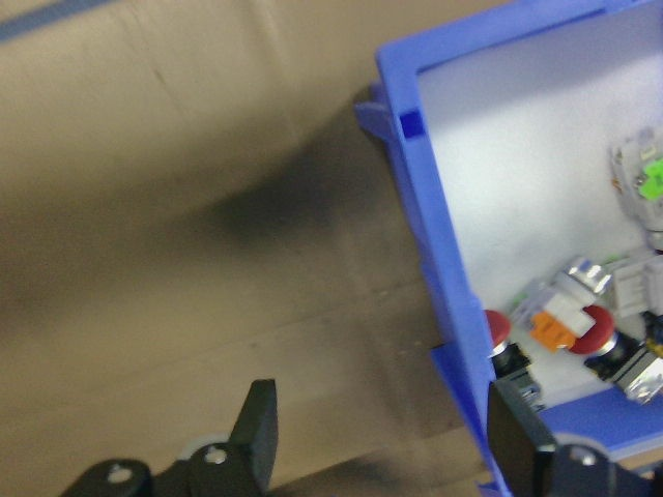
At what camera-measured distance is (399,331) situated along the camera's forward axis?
1.169 feet

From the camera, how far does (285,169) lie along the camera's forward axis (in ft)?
1.030

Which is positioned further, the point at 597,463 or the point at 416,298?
the point at 416,298

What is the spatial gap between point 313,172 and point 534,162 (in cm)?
13.7

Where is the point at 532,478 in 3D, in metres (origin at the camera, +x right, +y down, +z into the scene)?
(0.046, 0.053, 0.111)

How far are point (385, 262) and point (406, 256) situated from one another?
0.015m

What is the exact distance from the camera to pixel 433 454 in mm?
391

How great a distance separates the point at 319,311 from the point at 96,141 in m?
0.184

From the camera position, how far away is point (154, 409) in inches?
14.18

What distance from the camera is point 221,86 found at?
0.295 metres

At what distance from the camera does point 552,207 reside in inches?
12.04

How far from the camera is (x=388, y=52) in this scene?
185 millimetres

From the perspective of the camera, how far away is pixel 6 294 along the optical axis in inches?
12.79

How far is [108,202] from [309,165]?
13.3 centimetres

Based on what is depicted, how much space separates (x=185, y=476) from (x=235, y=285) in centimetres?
24.0

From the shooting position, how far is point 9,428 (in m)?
0.356

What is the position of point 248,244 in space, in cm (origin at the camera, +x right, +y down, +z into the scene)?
(-6.0, -0.3, 32.8)

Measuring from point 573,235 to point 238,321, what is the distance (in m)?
0.235

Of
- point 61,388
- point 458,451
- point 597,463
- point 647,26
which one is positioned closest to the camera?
point 597,463

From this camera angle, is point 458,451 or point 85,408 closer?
point 85,408

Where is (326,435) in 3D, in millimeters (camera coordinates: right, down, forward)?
(-7, 147, 379)

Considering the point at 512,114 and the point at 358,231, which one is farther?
the point at 358,231

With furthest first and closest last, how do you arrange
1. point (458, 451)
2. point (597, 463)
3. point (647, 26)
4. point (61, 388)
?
point (458, 451)
point (61, 388)
point (647, 26)
point (597, 463)
